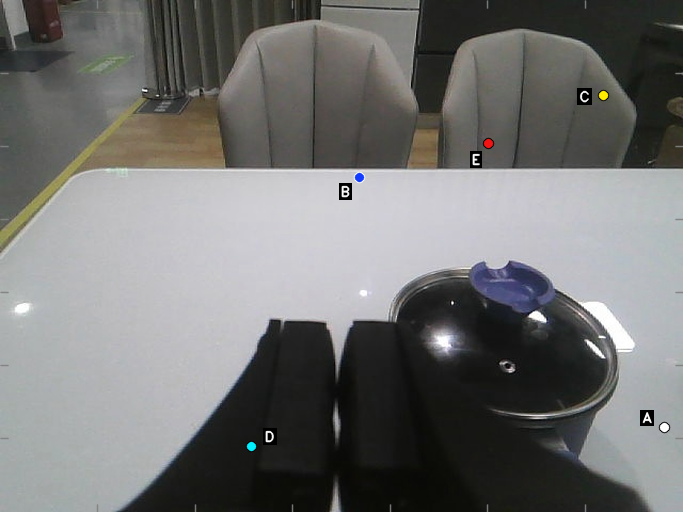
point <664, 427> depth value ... 44.8 cm
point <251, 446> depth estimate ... 7.1 cm
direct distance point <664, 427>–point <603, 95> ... 101.9 cm
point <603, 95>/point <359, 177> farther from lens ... Point <603, 95>
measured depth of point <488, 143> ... 134.6 cm
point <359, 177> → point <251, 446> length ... 83.0 cm
